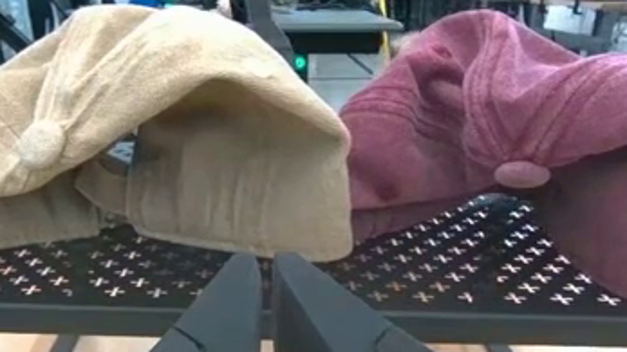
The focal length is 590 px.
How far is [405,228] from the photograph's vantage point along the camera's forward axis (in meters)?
0.301

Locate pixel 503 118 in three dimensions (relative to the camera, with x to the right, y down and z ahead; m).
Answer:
(0.073, -0.023, 0.247)

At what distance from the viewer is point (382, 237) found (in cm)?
29.3

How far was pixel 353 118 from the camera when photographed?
0.925 ft

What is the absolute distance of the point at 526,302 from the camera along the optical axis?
24.4 centimetres

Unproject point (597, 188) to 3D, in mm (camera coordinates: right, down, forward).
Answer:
(115, 5, 264)

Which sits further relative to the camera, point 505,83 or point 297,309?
point 505,83

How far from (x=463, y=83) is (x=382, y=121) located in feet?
0.124

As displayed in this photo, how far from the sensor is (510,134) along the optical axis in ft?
0.809

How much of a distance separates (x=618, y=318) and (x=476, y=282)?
1.99 inches

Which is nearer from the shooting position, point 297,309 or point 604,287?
point 297,309

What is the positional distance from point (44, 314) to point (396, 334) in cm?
18.1

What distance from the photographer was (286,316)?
0.093 metres

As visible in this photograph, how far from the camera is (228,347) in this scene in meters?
0.068

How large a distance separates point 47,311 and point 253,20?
55.1 cm

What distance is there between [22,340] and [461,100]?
0.338 metres

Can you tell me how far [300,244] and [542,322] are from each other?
95 millimetres

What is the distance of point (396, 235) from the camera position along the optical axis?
295 millimetres

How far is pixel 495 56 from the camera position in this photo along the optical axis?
0.856 ft

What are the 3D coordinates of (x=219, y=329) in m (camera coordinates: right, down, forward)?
(-0.012, 0.019, 0.072)
